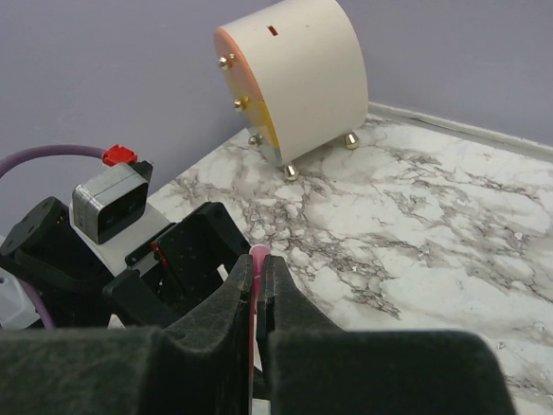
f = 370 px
What is the depth value of the surface at (507, 149)? (in cm) Leave out the unit. Answer: 57.1
nearer the camera? the surface at (440, 32) or the surface at (118, 42) Answer: surface at (440, 32)
Estimate the depth separation of the surface at (169, 22) relative to the surface at (419, 8). (in cm) Leave out the unit. Answer: 13.6
Depth reading at the surface at (486, 132)? (in cm) Leave out the unit. Answer: 60.7
